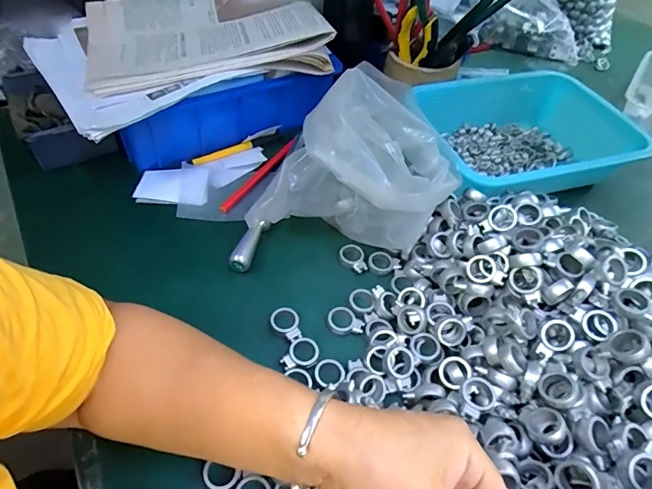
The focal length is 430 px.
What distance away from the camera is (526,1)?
0.82m

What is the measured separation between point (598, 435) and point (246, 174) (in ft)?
1.40

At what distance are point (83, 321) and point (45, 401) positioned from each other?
0.05 m

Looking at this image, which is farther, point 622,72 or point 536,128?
point 622,72

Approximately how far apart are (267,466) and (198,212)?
300 mm

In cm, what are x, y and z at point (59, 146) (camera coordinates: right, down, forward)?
(-31.9, -11.7, 50.0)

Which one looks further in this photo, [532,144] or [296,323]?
[532,144]

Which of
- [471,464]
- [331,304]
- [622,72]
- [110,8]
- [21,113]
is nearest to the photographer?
[471,464]

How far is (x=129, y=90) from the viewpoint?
46.8 centimetres

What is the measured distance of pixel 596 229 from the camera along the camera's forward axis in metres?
0.46

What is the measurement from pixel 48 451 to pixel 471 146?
0.59 metres

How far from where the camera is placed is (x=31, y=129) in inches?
18.64

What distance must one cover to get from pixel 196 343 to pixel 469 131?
0.48 m

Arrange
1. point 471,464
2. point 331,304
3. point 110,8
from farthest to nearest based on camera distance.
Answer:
1. point 110,8
2. point 331,304
3. point 471,464

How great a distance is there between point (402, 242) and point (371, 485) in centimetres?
27.1

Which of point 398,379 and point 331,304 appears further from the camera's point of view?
point 331,304

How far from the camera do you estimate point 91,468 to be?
310 mm

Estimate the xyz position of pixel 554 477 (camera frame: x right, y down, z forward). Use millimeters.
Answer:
(157, 161, 303)

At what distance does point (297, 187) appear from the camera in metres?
0.40

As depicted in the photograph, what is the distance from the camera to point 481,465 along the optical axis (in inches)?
8.91

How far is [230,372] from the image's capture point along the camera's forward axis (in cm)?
26.8

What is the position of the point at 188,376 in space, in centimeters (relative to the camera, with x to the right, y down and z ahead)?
(-8.6, 8.3, 26.8)

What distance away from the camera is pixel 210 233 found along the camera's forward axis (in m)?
0.47
